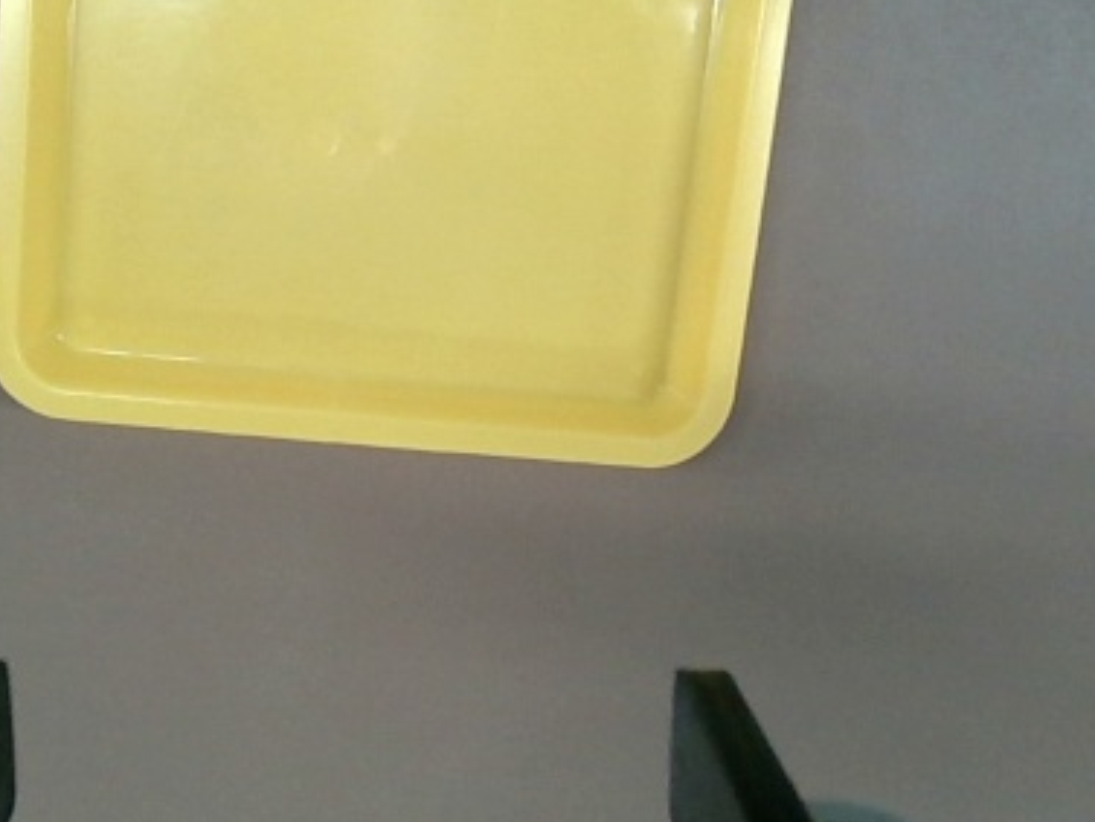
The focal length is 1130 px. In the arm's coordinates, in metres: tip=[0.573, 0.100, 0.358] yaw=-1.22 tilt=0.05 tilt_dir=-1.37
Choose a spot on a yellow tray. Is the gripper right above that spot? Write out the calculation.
Yellow tray: pixel (396, 117)
Going straight down, the gripper lands at: (361, 317)
Gap right in the picture ≈ 0.017 m
Gap up in the picture ≈ 0.091 m
Picture right, in the arm's axes = (cos(yaw), sin(yaw)) = (cos(-1.22), sin(-1.22)) = (0.344, -0.939)
Picture up, in the arm's axes = (-sin(yaw), cos(yaw)) = (0.939, 0.344)
Move = gap right × picture right + gap up × picture up = 0.017 × (0.344, -0.939) + 0.091 × (0.939, 0.344) = (0.091, 0.015) m
New position = tip + move = (0.573, 0.100) + (0.091, 0.015) = (0.664, 0.115) m
Distance to move = √(0.091² + 0.015²) = 0.092 m
Lined up (within 0.02 m)? 0.092 ≥ 0.02, so no
